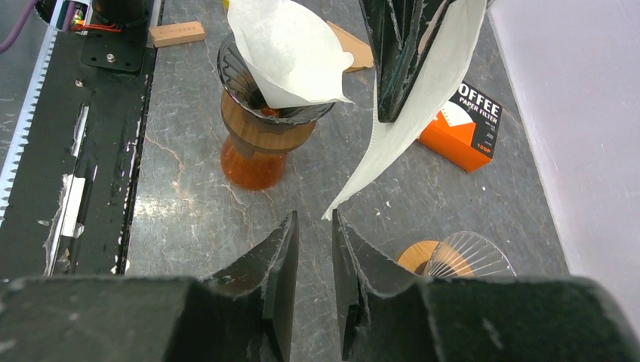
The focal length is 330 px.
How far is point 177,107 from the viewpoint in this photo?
45.4cm

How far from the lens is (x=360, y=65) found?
0.584 m

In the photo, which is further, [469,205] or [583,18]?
[583,18]

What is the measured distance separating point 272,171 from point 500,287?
0.423 meters

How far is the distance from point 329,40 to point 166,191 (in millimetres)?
277

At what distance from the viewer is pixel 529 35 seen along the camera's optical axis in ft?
2.347

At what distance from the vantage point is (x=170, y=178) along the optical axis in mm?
418

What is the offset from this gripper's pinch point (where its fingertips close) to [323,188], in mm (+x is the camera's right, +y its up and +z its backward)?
(9, 8, -331)

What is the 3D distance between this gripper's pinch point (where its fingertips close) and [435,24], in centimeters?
9.6

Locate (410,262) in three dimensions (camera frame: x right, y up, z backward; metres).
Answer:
(0.091, -0.079, -0.321)

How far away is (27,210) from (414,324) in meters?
0.457

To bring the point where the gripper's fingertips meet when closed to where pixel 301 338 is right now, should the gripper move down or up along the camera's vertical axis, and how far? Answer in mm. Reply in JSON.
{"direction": "down", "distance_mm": 175}

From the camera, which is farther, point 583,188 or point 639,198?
point 583,188

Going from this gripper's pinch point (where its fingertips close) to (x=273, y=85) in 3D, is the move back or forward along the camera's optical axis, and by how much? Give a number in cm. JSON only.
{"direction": "forward", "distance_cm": 9.4}

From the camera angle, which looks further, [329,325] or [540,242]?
[540,242]

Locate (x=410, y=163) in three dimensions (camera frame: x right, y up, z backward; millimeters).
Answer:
(154, 32, -548)

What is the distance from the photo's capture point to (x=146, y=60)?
0.465m

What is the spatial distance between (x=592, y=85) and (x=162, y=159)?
73.6cm

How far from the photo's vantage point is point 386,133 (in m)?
0.164

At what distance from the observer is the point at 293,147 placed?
326mm

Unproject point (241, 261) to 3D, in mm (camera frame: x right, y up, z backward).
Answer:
(-21, -21, -88)

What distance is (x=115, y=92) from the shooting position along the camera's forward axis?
17.02 inches

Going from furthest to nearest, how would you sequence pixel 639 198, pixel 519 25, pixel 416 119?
pixel 519 25 > pixel 639 198 > pixel 416 119

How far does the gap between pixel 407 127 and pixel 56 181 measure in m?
0.413

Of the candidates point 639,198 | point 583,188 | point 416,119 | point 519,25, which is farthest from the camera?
point 519,25

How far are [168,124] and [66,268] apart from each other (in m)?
0.208

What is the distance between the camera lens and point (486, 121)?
1.845 feet
